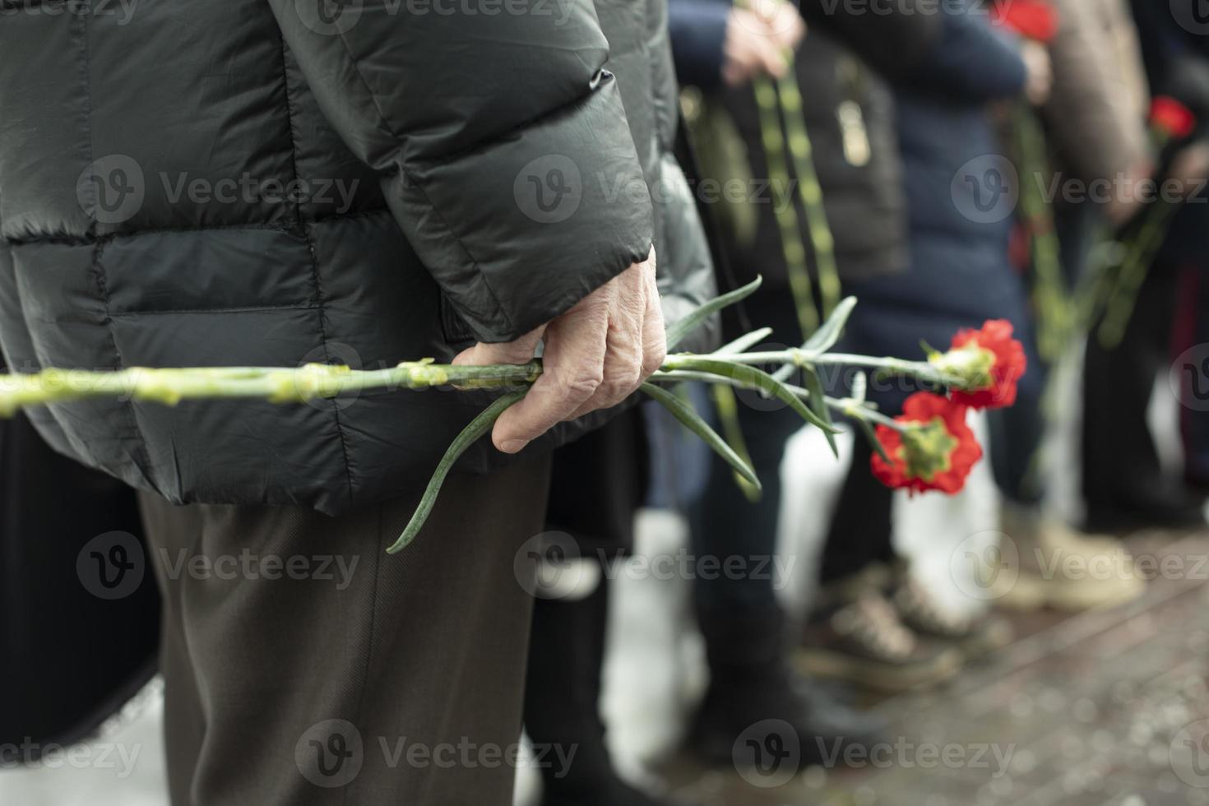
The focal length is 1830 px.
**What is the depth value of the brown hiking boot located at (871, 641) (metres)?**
2.74

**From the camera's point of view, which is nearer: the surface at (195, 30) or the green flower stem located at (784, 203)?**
surface at (195, 30)

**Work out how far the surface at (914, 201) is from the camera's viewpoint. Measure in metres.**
2.49

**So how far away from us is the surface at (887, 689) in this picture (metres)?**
2.71

